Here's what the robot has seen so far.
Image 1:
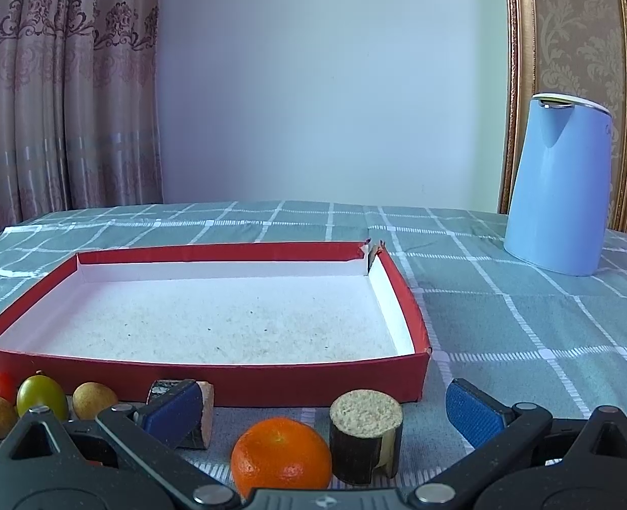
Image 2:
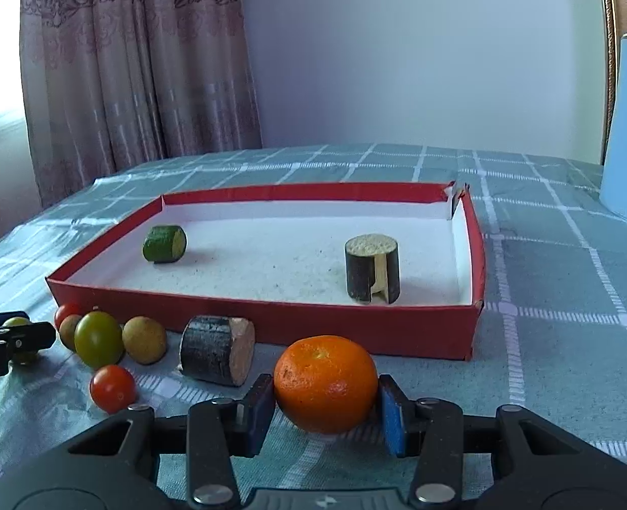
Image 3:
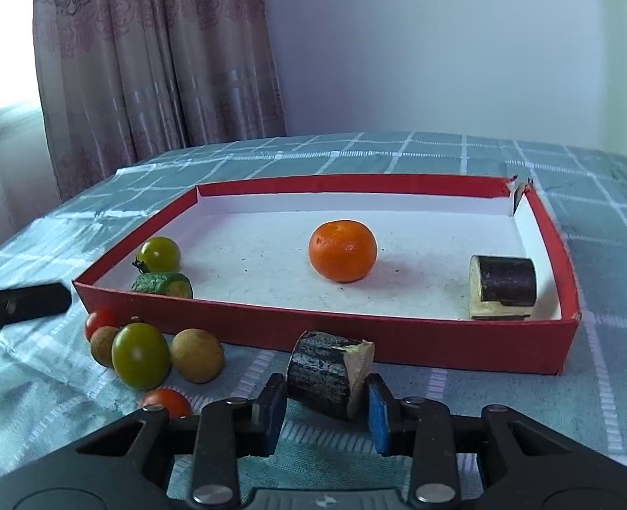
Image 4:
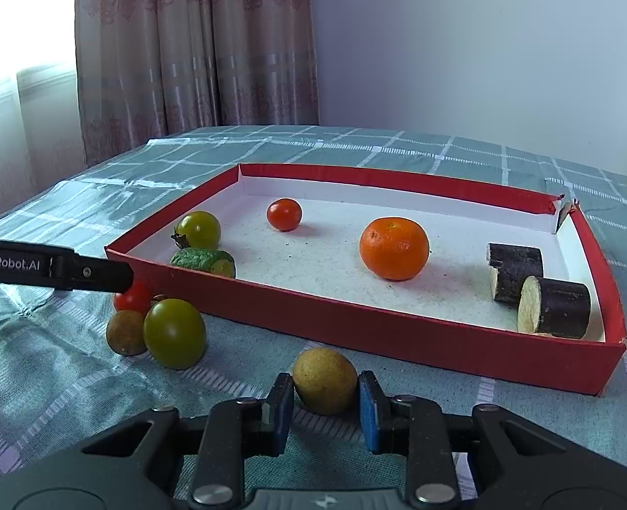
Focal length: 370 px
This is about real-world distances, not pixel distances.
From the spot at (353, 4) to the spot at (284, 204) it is 118.9 cm.
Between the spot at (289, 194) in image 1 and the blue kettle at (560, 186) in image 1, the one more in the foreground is the blue kettle at (560, 186) in image 1.
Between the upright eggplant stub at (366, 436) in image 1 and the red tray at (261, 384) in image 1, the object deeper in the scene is the red tray.
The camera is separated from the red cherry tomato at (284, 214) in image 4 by 29.7 cm.
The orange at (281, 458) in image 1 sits 13.7 cm from the camera.
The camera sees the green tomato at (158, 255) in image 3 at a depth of 27.3 cm.
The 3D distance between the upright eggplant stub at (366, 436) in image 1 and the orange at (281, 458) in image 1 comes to 3.6 cm.
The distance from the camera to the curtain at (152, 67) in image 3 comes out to 93.6 cm.
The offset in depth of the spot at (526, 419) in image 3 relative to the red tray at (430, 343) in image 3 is -8.7 cm.
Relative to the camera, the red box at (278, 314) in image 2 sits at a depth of 19.5 cm.
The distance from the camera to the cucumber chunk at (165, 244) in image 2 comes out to 30.7 cm.
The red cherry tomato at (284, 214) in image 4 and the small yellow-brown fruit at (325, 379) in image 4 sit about 18.5 cm from each other.
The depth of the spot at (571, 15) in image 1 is 70.5 cm.
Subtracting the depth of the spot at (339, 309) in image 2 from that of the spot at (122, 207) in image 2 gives 33.1 cm.
